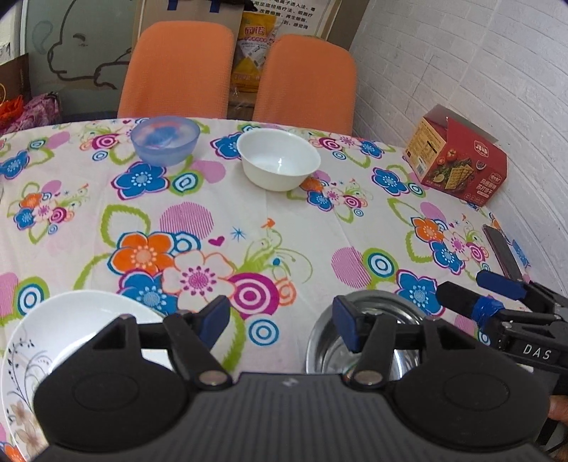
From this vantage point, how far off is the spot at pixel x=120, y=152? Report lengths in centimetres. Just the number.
32.3
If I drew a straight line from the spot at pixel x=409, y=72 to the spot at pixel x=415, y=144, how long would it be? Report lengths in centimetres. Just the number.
49.2
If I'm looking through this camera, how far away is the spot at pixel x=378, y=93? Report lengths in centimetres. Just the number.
95.6
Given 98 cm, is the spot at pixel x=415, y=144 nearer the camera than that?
Yes
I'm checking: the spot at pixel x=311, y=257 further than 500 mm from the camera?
No
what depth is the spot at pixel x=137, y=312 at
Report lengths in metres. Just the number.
0.164
